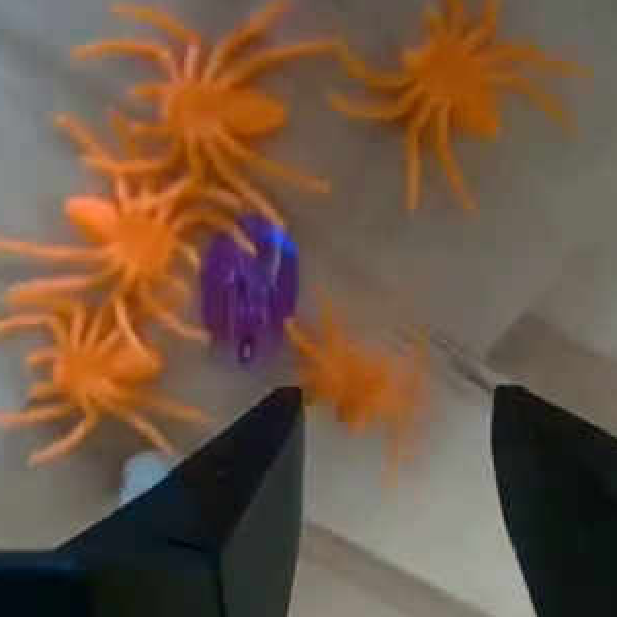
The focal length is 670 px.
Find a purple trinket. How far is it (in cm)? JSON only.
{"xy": [244, 290], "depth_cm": 10.3}
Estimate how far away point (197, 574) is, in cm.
5.3
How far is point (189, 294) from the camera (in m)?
0.102
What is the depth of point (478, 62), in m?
0.092
